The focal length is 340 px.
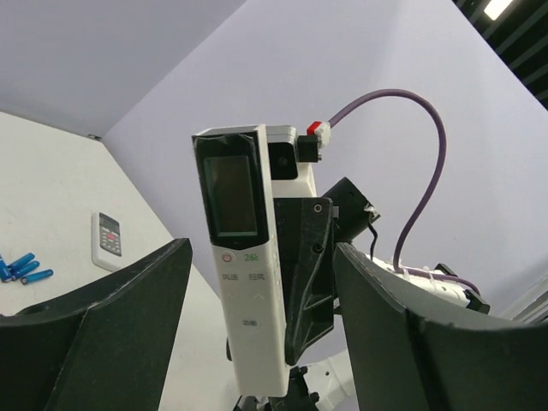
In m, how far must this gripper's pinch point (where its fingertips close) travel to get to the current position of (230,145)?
0.046

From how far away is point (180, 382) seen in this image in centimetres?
52.6

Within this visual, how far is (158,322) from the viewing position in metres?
0.111

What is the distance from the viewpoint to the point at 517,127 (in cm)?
79.5

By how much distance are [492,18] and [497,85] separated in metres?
1.746

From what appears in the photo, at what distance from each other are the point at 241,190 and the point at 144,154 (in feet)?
2.821

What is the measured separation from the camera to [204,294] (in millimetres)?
790

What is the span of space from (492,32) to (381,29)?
1853mm

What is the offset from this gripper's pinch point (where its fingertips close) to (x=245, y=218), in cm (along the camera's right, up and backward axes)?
(-0.7, 1.3, 0.0)

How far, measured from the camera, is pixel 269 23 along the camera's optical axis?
86.7cm

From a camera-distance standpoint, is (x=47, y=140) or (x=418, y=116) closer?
(x=47, y=140)

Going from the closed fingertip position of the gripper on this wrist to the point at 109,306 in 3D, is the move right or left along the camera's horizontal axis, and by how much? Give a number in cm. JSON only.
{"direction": "left", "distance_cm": 3.3}

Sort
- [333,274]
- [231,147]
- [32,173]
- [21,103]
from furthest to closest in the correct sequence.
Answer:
[21,103], [32,173], [333,274], [231,147]

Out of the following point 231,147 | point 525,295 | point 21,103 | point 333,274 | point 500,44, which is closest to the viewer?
point 231,147

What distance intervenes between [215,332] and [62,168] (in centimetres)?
45.8

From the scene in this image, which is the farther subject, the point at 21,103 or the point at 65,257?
the point at 21,103

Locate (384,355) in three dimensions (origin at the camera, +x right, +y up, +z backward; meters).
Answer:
(0.027, -0.035, -0.080)

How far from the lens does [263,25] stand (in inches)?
34.23

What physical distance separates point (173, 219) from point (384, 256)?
1.808 ft

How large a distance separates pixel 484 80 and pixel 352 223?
719mm

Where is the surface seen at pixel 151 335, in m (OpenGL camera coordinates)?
(-0.038, -0.040, -0.105)

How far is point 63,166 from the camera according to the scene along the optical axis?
0.676 metres

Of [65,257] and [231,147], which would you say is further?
[65,257]

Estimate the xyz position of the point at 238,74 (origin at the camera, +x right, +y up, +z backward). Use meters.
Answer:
(-0.088, 0.352, -0.879)

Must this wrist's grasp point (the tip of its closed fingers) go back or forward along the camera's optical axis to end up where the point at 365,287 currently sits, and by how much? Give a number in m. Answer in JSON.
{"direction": "back", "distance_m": 0.052}

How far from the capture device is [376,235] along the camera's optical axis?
1.306 ft

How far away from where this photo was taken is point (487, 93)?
0.804 meters
